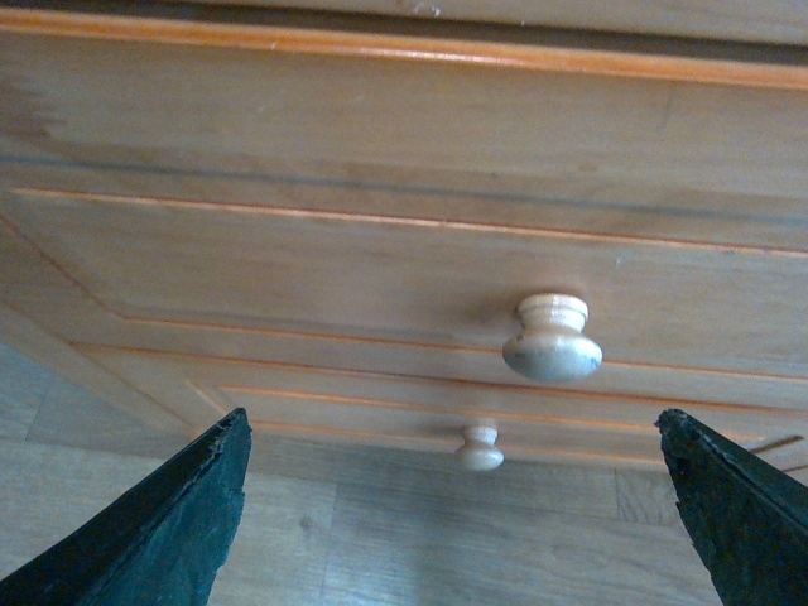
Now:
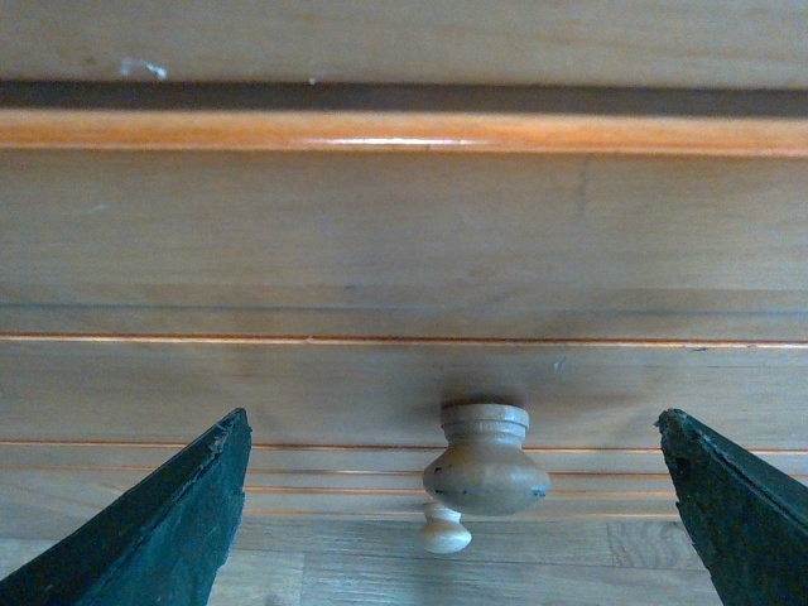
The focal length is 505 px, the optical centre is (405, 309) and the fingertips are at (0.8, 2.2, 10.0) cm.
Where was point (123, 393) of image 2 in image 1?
[277, 263]
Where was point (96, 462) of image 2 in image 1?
[205, 351]
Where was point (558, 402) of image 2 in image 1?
[612, 301]
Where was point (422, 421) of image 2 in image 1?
[499, 314]
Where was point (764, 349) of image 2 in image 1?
[777, 255]
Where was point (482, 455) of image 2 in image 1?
[555, 329]
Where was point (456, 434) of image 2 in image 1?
[532, 317]
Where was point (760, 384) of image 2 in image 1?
[771, 293]
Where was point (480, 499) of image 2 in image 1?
[551, 359]
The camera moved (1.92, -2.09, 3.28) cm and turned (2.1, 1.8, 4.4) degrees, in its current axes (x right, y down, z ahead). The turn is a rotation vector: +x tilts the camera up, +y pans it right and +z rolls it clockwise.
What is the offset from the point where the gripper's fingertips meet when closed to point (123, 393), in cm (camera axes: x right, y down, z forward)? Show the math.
In image 1: (277, 263)
Lens distortion: small
Corrected for the turn = (277, 263) rotated by (-2.1, -1.8, -4.4) degrees = (258, 292)
Disparity in x = 258 - 123 = 135 px
Pixels from centre = 258 - 405 = -147 px
Depth = (focal length * move right - pixels from centre * move ahead) / disparity = (505 * 1.92 - (-147) * 3.28) / 135 = (969.6 - (-482.16)) / 135 = 1451.76 / 135 = 10.8 cm
Right of the camera = (x - centre x) * depth / focal length = (123 - 405) * 10.8 / 505 = -6.0 cm
Down from the camera = (y - centre y) * depth / focal length = (393 - 309) * 10.8 / 505 = 1.8 cm
Offset = (right, down, depth) - fingertips = (-6.0, 1.8, 10.8) - (0.8, 2.2, 10.0) = (-6.8, -0.4, 0.8) cm
Would closing now pinch that exact spot? no
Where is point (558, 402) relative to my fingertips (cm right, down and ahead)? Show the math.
In image 1: (612, 301)
Lens distortion: small
Corrected for the turn = (612, 301) rotated by (-2.1, -1.8, -4.4) degrees = (593, 304)
Disparity in y = 304 - 402 = -98 px
Pixels from centre = 304 - 309 = -5 px
Depth = (focal length * move down - pixels from centre * move ahead) / disparity = (505 * (-2.09) - (-5) * 3.28) / (-98) = (-1055.45 - (-16.4)) / (-98) = -1039.05 / (-98) = 10.6 cm
Right of the camera = (x - centre x) * depth / focal length = (558 - 405) * 10.6 / 505 = 3.2 cm
Down from the camera = (y - centre y) * depth / focal length = (402 - 309) * 10.6 / 505 = 2.0 cm
Offset = (right, down, depth) - fingertips = (3.2, 2.0, 10.6) - (0.8, 2.2, 10.0) = (2.4, -0.2, 0.6) cm
Would closing now pinch that exact spot? maybe
